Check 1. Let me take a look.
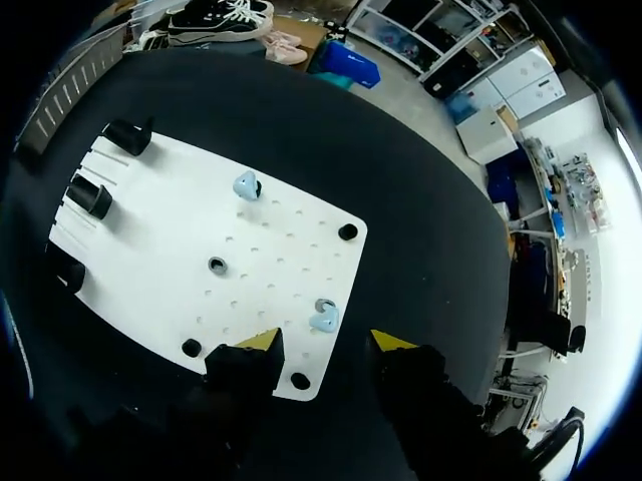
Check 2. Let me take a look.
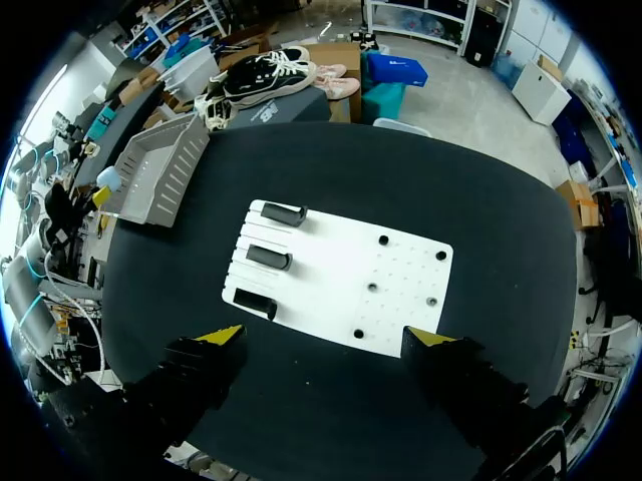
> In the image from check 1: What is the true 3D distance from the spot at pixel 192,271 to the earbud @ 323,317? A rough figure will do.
Estimated: 4 inches.
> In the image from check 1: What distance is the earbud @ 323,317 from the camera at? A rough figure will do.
Close to 5 inches.
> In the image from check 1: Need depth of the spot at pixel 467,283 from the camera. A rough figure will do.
10 inches, roughly.
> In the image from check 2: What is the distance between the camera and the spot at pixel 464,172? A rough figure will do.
The spot at pixel 464,172 sits about 11 inches away.
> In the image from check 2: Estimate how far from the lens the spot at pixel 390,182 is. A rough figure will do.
Around 11 inches.
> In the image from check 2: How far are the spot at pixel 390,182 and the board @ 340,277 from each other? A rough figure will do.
Roughly 6 inches.
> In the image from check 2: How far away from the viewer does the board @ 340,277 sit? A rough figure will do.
I'd say 10 inches.
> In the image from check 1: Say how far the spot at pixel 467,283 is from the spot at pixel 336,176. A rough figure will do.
Looks like 9 inches.
